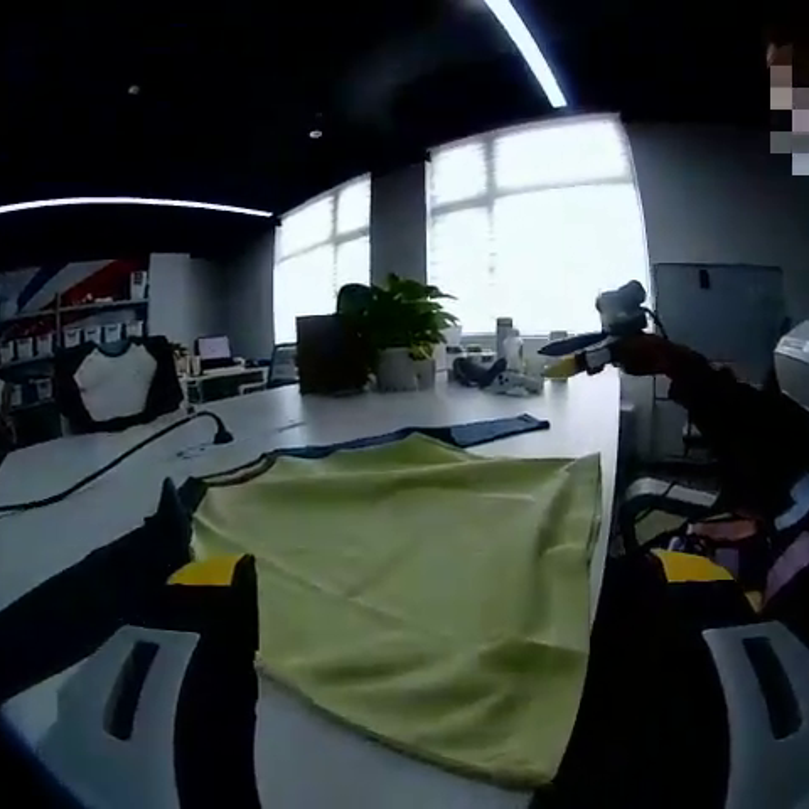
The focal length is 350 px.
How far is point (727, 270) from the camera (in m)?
1.54
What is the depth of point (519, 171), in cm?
230.4
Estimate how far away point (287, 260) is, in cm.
378.7
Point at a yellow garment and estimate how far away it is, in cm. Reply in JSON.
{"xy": [423, 565], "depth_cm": 22.1}
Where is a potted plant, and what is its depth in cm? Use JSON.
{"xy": [400, 319], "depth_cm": 105.4}
